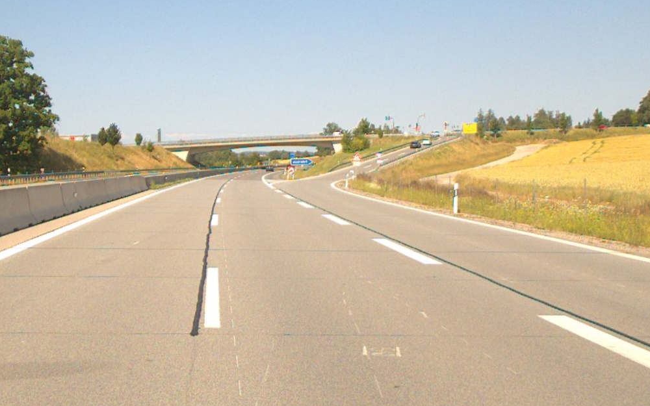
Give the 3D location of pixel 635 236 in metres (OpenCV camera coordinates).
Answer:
(7.23, 0.73, 25.18)

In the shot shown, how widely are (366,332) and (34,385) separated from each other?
3605 millimetres

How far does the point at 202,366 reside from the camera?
26.4ft

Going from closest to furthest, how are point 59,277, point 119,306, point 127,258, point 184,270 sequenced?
point 119,306 < point 59,277 < point 184,270 < point 127,258

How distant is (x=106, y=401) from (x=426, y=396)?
2.14m

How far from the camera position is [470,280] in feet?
48.4

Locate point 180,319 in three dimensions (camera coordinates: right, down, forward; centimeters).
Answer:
(-145, 112, 1047)

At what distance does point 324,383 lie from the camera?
754cm

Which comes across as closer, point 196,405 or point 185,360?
point 196,405

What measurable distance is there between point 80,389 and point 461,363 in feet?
9.88

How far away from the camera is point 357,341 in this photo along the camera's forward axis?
9376 mm

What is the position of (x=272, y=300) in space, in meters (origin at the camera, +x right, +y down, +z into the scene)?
(-0.61, 1.07, 12.10)

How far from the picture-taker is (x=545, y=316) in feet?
37.1

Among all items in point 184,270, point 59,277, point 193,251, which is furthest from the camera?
point 193,251

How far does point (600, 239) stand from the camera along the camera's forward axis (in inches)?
938

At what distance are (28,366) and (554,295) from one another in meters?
7.33

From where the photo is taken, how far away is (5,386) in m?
7.12

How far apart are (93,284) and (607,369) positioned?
284 inches

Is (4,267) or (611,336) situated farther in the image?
(4,267)

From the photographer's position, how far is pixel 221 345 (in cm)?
899

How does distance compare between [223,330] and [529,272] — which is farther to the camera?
[529,272]

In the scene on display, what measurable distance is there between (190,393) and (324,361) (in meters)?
1.54

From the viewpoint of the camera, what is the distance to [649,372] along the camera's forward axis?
833cm
